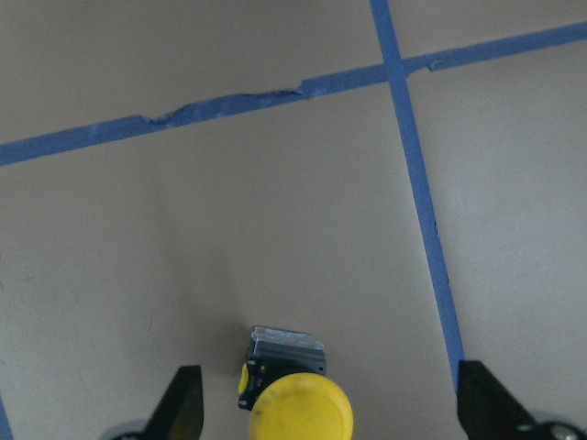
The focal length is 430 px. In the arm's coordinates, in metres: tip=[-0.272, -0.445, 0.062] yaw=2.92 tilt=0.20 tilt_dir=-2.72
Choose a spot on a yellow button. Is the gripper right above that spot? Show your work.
Yellow button: pixel (298, 405)
Where the gripper would land: (326, 374)
Gap right in the picture: about -0.013 m
Gap up in the picture: about -0.006 m
Picture right, in the arm's axes = (cos(yaw), sin(yaw)) = (cos(2.92), sin(2.92)) = (-0.976, 0.220)
Picture up, in the arm's axes = (-sin(yaw), cos(yaw)) = (-0.220, -0.976)
Move = gap right * picture right + gap up * picture up = -0.013 * (-0.976, 0.220) + (-0.006) * (-0.220, -0.976) = (0.014, 0.003) m
Goal = tip + move = (-0.272, -0.445) + (0.014, 0.003) = (-0.258, -0.442) m
Length of the move = sqrt(0.014^2 + 0.003^2) = 0.014 m
Lined up (within 0.02 m)? 0.014 < 0.02, so yes
